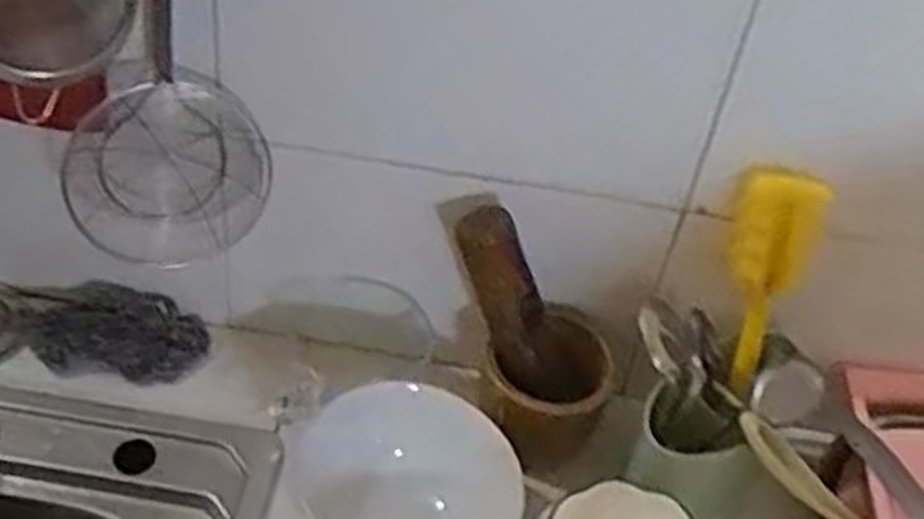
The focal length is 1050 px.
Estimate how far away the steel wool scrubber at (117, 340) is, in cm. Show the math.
Edges: (22, 318), (211, 345)
Real span ≈ 15.4 cm
Span in the image = √((211 − 22)² + (345 − 318)²) = 191 px
Depth = focal length × real span ÷ span in the image = 1050 × 15.4 ÷ 191 = 84.7 cm
